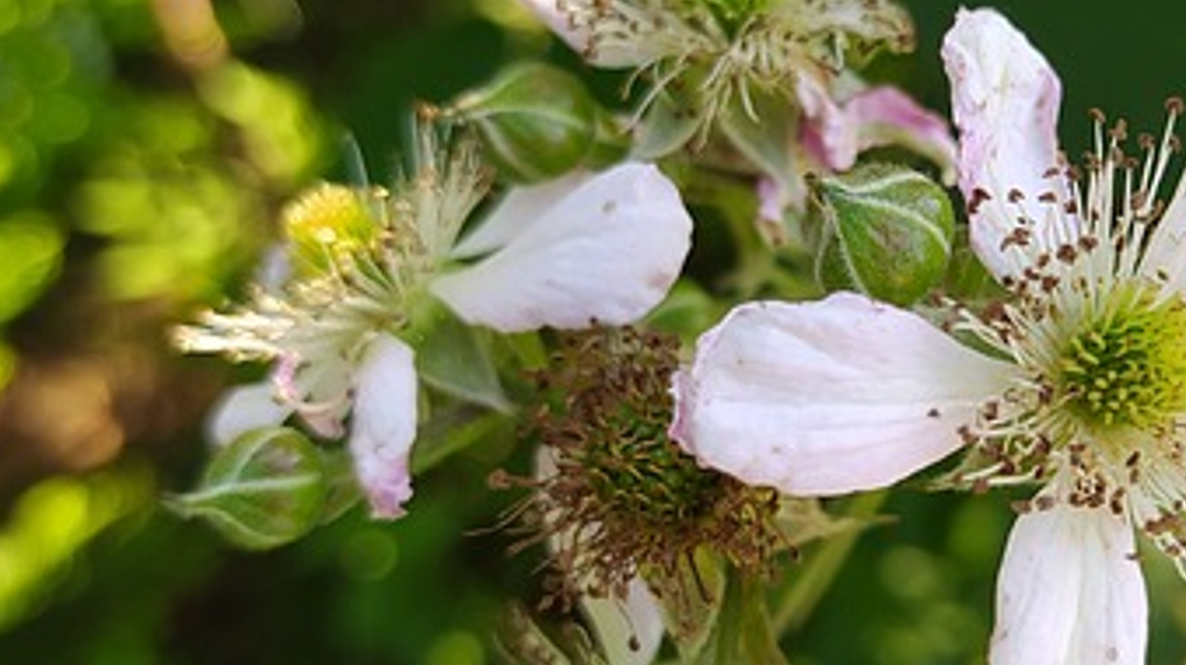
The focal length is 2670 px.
How far into the scene is the pink-tinged petal at (830, 393), counting from the camera? In centimetres, please.
10 cm.
At what distance from the camera does pixel (645, 138) appear? In centimetres, please.
11 cm.
Can you estimate how far pixel (645, 138) is from pixel (599, 246)? In centimetres, please.
1 cm.
How far is pixel (599, 246) from me, looking through this camera? In centimetres, please.
10 cm.
Depth estimate for pixel (484, 404), please. In centimetres, please.
11 cm.
How much distance lies between the pink-tinged petal at (830, 393) and pixel (582, 250), point to point? In centimetres, please.
1 cm.
